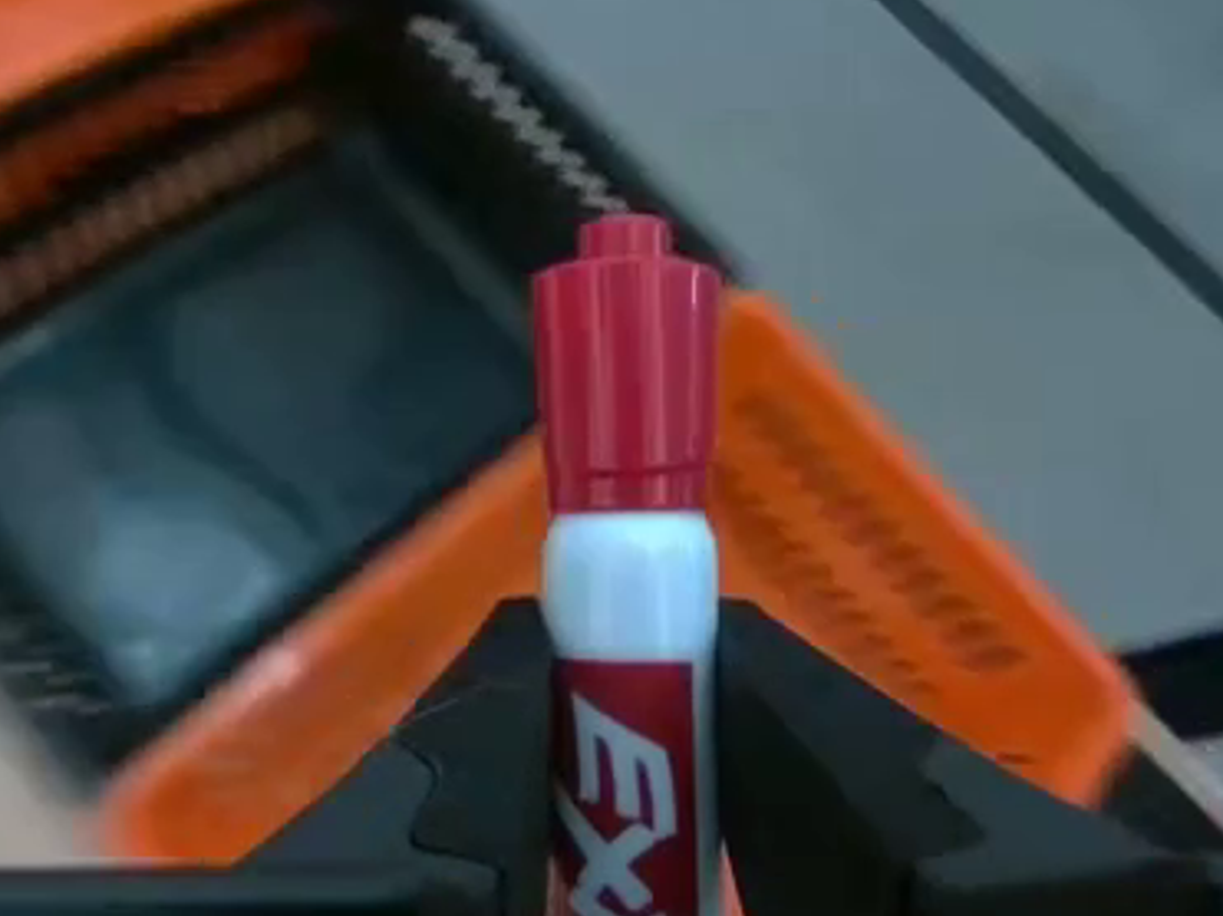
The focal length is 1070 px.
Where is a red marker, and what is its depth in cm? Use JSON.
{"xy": [621, 561], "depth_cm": 9.3}
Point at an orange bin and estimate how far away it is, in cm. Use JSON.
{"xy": [885, 561], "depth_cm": 22.5}
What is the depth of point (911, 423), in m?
1.333
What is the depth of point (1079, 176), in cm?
161.2
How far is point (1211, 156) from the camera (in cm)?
171.5
